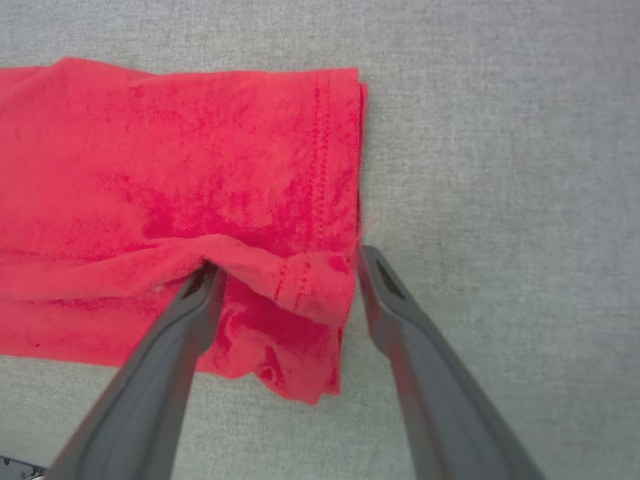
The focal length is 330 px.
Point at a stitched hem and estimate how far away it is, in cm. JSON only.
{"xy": [340, 153], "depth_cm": 13.2}
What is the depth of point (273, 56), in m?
0.144
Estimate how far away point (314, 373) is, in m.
0.130
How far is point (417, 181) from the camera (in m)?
0.132
